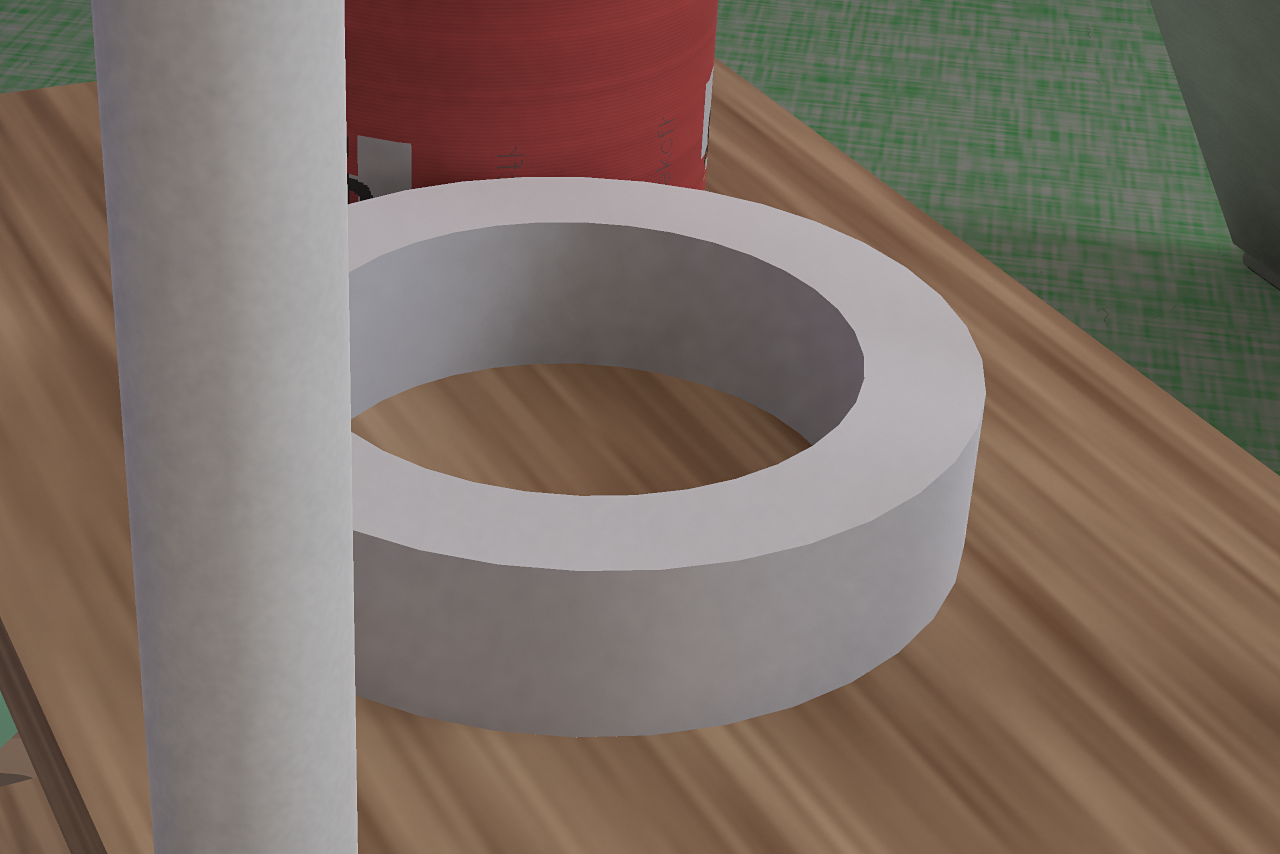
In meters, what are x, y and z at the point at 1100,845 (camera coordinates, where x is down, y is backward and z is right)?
(0.048, -0.266, 0.053)

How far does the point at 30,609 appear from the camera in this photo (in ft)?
0.967

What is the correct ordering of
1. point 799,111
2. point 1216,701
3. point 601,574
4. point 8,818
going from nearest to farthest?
point 601,574 → point 1216,701 → point 8,818 → point 799,111

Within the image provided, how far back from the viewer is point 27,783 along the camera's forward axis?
1.684 feet

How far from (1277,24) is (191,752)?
556 mm

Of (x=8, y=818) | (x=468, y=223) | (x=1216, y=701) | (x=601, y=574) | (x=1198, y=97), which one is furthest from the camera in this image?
(x=1198, y=97)

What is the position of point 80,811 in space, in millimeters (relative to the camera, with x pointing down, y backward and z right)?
(44, -267, -64)

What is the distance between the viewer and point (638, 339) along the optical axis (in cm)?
35.4

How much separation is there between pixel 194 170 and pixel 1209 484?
21.6 cm

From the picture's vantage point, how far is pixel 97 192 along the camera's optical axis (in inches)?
15.79

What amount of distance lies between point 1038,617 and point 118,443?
0.131 metres

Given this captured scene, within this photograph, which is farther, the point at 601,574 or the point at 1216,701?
the point at 1216,701

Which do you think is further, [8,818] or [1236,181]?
[1236,181]

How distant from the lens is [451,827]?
0.862ft

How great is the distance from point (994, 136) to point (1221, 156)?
0.143m

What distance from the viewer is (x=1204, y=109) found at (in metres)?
0.758

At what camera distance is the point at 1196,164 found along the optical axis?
0.886m

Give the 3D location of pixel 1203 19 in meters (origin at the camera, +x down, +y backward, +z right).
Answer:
(-0.125, -0.714, 0.173)

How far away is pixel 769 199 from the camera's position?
0.412 metres

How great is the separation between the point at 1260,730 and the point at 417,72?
0.156m

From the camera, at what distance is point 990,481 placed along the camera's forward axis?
33.3 centimetres

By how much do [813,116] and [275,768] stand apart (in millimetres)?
751

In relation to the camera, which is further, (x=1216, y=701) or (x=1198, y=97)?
(x=1198, y=97)
